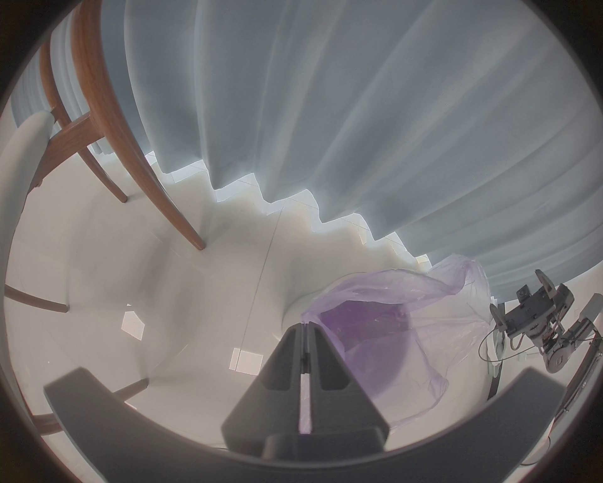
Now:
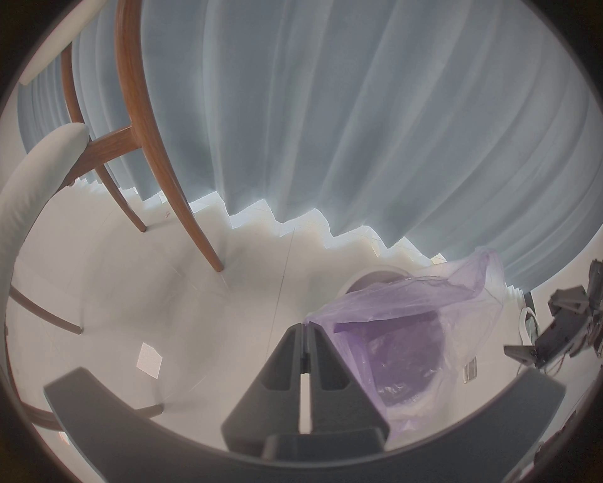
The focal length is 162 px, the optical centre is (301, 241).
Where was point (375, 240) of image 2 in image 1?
[363, 229]
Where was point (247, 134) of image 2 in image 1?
[238, 102]
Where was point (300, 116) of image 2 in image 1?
[302, 93]
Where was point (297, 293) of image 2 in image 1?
[278, 276]
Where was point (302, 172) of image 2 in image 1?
[297, 153]
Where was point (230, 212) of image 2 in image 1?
[215, 186]
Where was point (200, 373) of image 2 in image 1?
[181, 348]
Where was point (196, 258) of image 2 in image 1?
[178, 232]
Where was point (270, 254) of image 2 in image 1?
[254, 233]
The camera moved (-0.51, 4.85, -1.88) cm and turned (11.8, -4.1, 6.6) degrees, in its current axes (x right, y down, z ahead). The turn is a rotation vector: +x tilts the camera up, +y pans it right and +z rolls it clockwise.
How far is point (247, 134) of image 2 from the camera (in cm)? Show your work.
Match in image 1: (238, 102)
Lens distortion: too large to triangulate
Estimated depth ≈ 33.7 cm
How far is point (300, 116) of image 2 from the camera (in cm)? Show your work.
Match in image 1: (302, 93)
Lens distortion: too large to triangulate
Estimated depth ≈ 25.1 cm
